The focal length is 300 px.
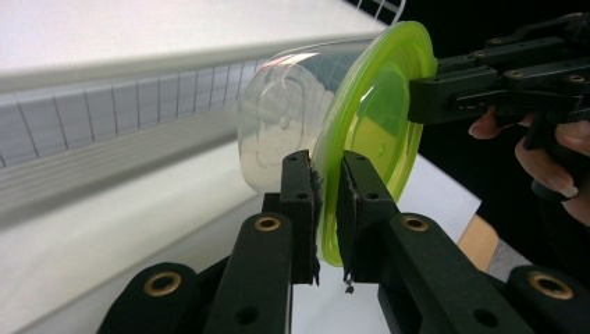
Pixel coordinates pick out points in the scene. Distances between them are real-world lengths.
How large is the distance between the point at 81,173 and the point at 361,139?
0.28 m

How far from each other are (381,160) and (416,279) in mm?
128

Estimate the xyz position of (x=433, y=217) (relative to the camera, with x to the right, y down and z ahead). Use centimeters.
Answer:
(19.9, 7.3, 43.4)

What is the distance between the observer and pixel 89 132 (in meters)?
0.33

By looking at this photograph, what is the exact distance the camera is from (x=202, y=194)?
325mm

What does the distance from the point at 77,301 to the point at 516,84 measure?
326 mm

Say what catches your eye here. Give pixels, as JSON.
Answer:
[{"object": "clear tub", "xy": [284, 124]}]

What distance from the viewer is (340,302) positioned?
0.30 m

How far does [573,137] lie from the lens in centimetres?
14.8

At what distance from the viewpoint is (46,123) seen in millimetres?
314

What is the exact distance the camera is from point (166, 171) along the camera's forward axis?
329mm

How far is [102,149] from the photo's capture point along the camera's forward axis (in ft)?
1.05

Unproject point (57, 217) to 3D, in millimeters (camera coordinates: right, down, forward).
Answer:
(-206, 44, 260)

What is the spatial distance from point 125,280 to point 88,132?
17.5 centimetres

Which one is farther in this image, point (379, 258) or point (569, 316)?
point (379, 258)

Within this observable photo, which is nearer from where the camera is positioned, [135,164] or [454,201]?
[135,164]

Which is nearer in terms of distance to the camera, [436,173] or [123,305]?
[123,305]

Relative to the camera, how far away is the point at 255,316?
48 mm
